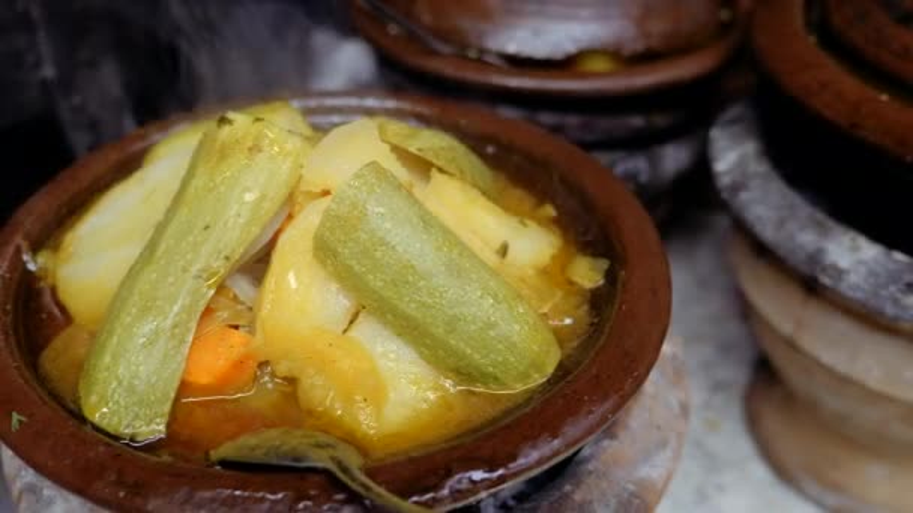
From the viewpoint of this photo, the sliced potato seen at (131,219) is 21.2 inches away.
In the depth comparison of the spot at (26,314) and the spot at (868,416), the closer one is the spot at (26,314).
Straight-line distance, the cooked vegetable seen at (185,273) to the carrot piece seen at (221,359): 1.2 inches.
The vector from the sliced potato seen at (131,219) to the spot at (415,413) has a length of 5.1 inches.
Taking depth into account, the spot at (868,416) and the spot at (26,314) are 14.1 inches apart.
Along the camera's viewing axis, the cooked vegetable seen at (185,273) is 19.6 inches out.
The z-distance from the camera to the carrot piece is 19.7 inches.
